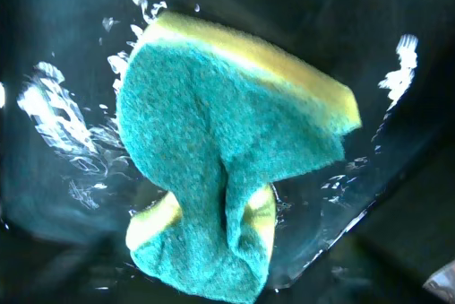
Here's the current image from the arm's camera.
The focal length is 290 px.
**Question:** Looking at this wrist-camera photo, should the end effector go up or down to be pointed right at the green sponge seen at (236, 118)? Tell me briefly.
**Answer:** Up from the camera's view.

